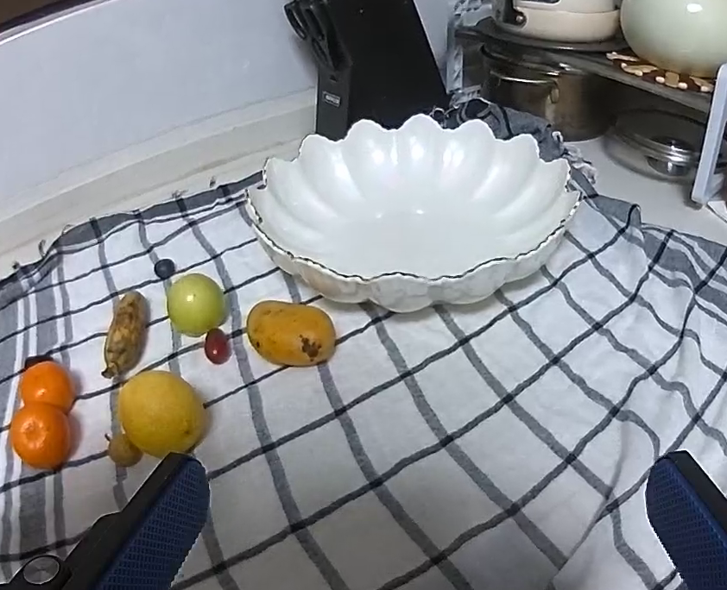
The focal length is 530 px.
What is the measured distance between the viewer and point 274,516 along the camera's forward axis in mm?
292

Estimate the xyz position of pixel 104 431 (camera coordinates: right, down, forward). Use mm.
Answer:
(-192, 98, 350)

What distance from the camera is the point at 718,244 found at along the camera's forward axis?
0.414m

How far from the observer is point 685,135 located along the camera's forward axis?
0.578m

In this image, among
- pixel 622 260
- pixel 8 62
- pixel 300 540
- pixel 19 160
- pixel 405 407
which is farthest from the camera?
pixel 19 160

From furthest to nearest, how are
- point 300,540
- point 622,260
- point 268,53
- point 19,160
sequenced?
point 268,53 → point 19,160 → point 622,260 → point 300,540

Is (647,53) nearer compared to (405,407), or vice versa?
(405,407)

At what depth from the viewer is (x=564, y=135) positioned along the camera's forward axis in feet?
2.103

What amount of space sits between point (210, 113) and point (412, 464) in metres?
0.527

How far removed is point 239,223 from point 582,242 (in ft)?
1.130

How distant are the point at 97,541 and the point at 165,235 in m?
0.510

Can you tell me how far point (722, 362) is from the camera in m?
0.335

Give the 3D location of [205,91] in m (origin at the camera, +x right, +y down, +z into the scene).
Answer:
(-0.207, -0.257, 0.626)

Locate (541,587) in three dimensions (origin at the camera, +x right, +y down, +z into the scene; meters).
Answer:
(0.091, 0.157, 0.242)

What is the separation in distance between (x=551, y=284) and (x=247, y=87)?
46.5cm

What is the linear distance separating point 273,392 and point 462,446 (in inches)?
5.37

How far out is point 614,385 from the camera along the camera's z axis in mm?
338

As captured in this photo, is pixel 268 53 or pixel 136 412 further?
pixel 268 53

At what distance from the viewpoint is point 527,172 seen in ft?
1.619

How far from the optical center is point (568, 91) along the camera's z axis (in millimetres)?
602

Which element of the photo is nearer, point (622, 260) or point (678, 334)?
point (678, 334)

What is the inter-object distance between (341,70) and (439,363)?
39.2 cm

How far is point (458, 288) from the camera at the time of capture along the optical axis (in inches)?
14.19
